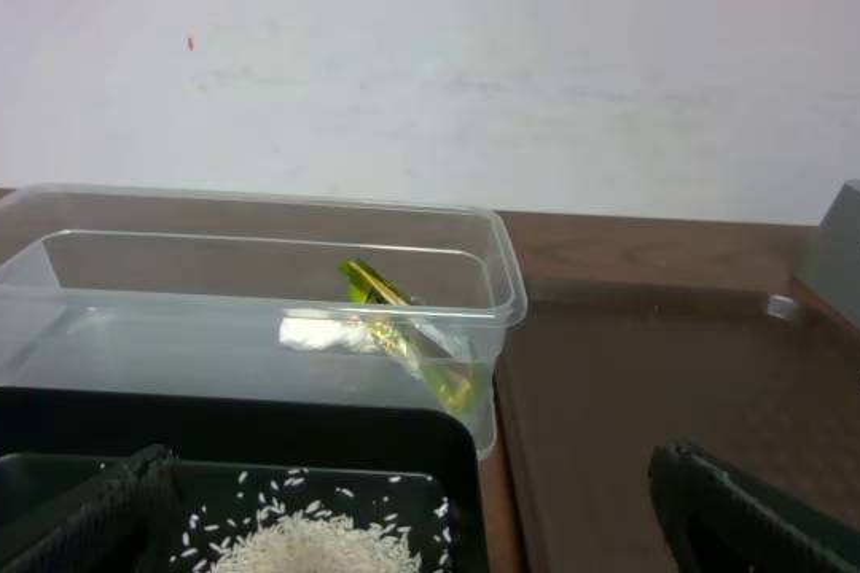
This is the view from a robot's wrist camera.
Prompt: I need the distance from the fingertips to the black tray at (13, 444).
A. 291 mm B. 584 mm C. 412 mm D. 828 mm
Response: A

